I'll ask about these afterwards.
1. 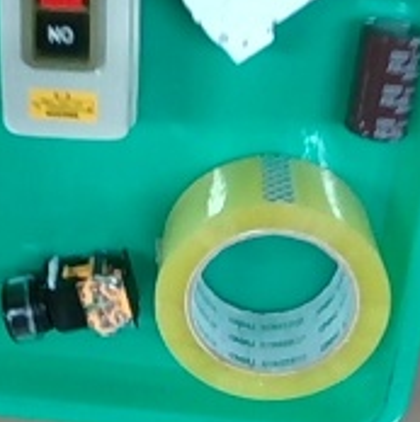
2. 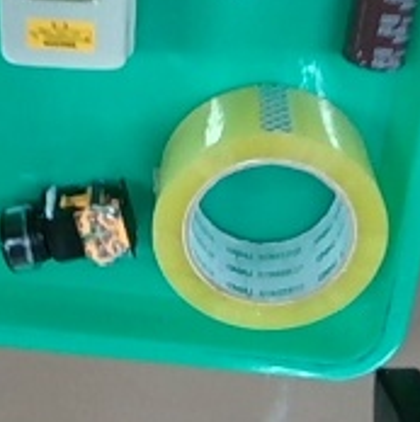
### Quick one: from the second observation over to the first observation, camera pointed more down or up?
up

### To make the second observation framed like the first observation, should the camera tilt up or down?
up

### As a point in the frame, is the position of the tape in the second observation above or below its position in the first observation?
above

